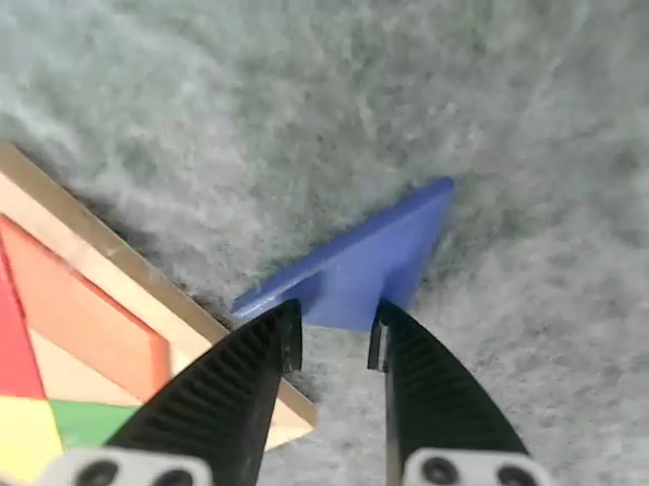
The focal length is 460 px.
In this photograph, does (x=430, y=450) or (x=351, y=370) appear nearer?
(x=430, y=450)

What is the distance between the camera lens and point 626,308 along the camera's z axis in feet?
0.445

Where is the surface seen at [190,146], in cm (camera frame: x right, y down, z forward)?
(-3.0, -2.1, 10.7)

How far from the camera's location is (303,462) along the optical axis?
0.617 ft

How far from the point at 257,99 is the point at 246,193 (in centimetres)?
2.4

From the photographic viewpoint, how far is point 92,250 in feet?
0.377

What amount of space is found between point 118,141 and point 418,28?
7.0cm

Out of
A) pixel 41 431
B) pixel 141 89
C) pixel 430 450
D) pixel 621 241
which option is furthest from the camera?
pixel 41 431

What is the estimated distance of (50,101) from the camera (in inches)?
3.99

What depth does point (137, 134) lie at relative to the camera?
0.105 metres

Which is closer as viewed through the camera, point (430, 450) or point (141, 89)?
point (430, 450)

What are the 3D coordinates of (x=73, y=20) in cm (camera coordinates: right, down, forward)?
(-4.9, -4.3, 9.1)

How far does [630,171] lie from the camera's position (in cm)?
11.0

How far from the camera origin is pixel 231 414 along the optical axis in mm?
88

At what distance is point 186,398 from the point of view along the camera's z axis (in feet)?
0.295

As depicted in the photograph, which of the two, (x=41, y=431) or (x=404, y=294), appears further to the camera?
(x=41, y=431)

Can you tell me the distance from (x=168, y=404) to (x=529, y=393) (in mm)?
125

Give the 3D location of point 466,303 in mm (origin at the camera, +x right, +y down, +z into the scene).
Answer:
(43, 19, 135)

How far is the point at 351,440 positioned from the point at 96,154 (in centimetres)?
13.7

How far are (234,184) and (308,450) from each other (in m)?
0.121

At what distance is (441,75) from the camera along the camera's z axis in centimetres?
9.7

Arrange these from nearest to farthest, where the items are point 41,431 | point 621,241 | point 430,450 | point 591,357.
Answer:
point 430,450 < point 621,241 < point 591,357 < point 41,431

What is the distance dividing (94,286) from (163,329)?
2.2 cm
